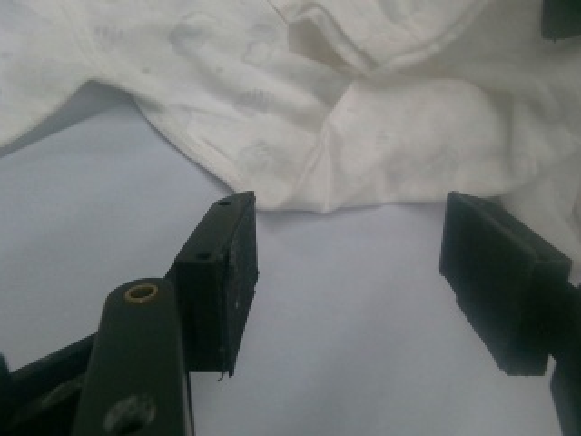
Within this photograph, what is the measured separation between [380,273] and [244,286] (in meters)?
0.103

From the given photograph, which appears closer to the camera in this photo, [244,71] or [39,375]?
[39,375]

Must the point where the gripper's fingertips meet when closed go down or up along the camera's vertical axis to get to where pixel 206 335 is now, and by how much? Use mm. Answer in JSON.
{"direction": "down", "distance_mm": 20}

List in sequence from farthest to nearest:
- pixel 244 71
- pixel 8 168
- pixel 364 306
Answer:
pixel 244 71
pixel 364 306
pixel 8 168

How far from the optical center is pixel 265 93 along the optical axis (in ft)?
0.619

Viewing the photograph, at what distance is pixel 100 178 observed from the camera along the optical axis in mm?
147

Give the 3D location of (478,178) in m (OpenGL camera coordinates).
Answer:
(0.098, 0.020, -0.201)

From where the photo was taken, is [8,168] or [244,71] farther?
[244,71]

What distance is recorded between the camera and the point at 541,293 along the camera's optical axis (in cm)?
6.3

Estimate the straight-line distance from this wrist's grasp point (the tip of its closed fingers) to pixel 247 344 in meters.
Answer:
0.062

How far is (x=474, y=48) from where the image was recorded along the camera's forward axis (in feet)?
0.616

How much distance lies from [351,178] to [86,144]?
109mm

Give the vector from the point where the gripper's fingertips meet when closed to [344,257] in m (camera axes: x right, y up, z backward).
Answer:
(0.008, -0.015, -0.062)

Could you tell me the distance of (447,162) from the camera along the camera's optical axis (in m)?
0.198

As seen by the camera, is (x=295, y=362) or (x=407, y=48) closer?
(x=295, y=362)

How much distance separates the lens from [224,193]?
164mm

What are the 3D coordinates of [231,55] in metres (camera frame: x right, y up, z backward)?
(-0.027, 0.076, -0.186)

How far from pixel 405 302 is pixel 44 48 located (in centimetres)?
18.0

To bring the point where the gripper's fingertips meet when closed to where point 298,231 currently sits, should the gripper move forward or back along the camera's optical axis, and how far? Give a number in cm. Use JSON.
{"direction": "forward", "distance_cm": 5.9}

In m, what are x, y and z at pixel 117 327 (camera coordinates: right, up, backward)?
(-0.026, -0.017, -0.061)

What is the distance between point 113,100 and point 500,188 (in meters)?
0.187

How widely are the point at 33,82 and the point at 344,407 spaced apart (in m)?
0.166

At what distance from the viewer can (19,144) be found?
14.2cm

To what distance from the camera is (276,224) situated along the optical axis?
0.167 metres

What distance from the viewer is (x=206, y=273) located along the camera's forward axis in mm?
71

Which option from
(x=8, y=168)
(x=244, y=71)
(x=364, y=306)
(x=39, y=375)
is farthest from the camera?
(x=244, y=71)

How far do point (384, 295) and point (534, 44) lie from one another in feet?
0.445
